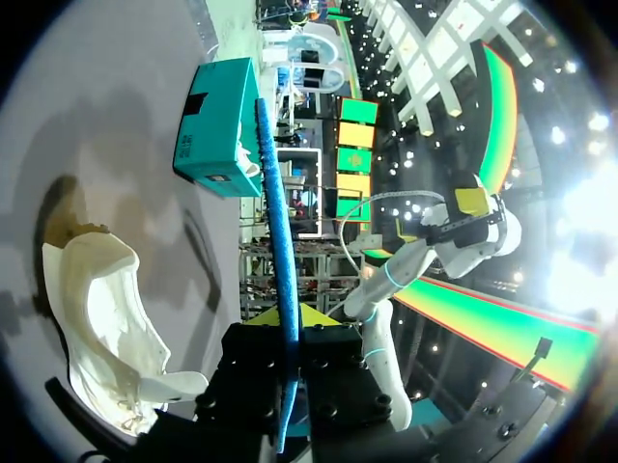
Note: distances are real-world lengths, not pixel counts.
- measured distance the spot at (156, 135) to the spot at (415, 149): 605.0 cm
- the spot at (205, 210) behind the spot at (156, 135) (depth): 26.5 cm
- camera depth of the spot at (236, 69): 34.8 cm
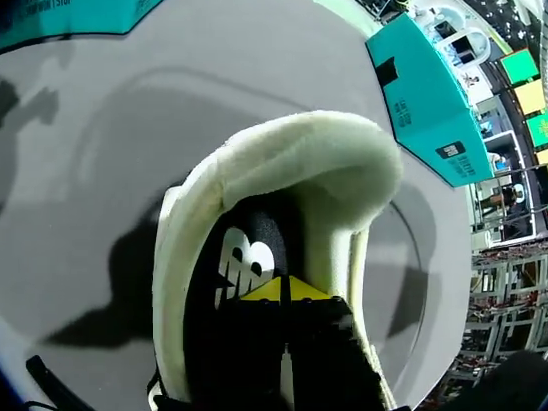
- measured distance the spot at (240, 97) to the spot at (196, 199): 14.6 cm
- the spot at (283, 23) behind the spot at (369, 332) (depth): 3.7 cm
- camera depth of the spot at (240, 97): 17.4 cm
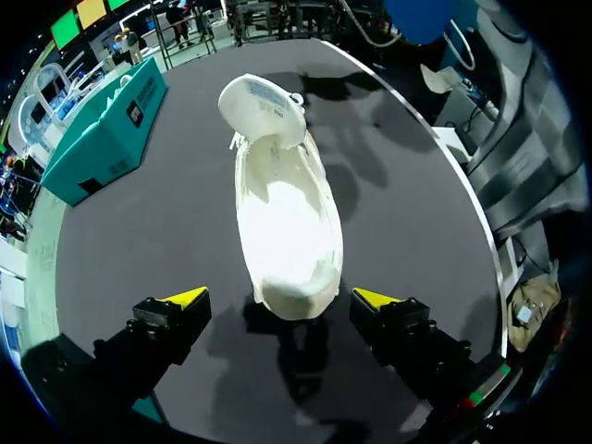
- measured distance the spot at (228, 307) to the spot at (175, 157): 27.0 cm
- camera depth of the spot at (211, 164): 28.4 cm
